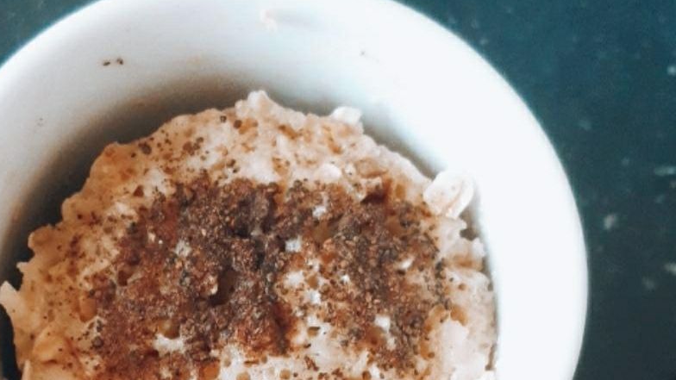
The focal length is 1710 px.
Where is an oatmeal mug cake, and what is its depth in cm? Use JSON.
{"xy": [253, 330], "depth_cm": 23.1}
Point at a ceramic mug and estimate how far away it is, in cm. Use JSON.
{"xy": [129, 98], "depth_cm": 24.7}
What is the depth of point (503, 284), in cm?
23.8
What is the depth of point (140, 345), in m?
0.233
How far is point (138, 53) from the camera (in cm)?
23.9
